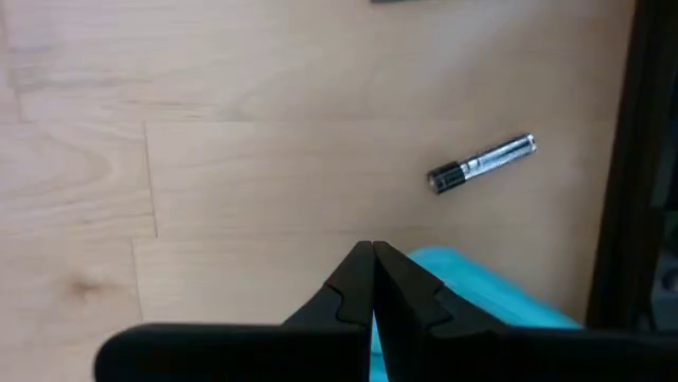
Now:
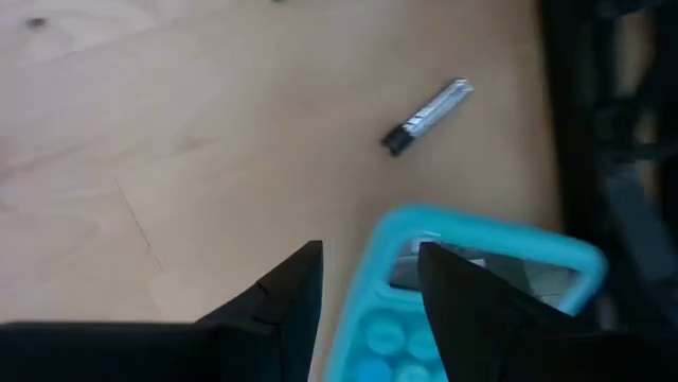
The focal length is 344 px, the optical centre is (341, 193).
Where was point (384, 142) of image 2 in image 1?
[431, 175]
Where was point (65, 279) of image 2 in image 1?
[53, 214]
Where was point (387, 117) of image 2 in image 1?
[440, 153]
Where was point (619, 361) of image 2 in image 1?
on the gripper
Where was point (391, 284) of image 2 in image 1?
hidden
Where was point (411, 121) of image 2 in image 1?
[469, 162]
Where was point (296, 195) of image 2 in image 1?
[322, 202]
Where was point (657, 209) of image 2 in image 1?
out of view
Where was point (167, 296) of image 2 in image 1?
[152, 266]
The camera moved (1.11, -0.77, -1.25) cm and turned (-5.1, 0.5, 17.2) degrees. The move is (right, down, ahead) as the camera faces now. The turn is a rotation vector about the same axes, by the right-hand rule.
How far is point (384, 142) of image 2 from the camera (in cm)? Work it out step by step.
In image 1: (431, 175)
Lens distortion: small
Without the rotation = (431, 175) rotated by (5.1, -0.5, -17.2) degrees = (415, 119)
Parallax in x = 415 - 384 = 31 px
Pixels from centre = 415 - 341 = 74 px
Depth = (focal length * move right - pixels from centre * move ahead) / parallax = (344 * 1.11 - 74 * (-1.25)) / 31 = (381.84 - (-92.5)) / 31 = 474.34 / 31 = 15.3 cm
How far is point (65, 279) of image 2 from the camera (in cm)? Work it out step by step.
In image 1: (53, 214)
Lens distortion: small
Without the rotation = (53, 214) rotated by (5.1, -0.5, -17.2) degrees = (66, 268)
Parallax in y = 268 - 279 = -11 px
Pixels from centre = 268 - 193 = 75 px
Depth = (focal length * move down - pixels from centre * move ahead) / parallax = (344 * (-0.77) - 75 * (-1.25)) / (-11) = (-264.88 - (-93.75)) / (-11) = -171.13 / (-11) = 15.6 cm
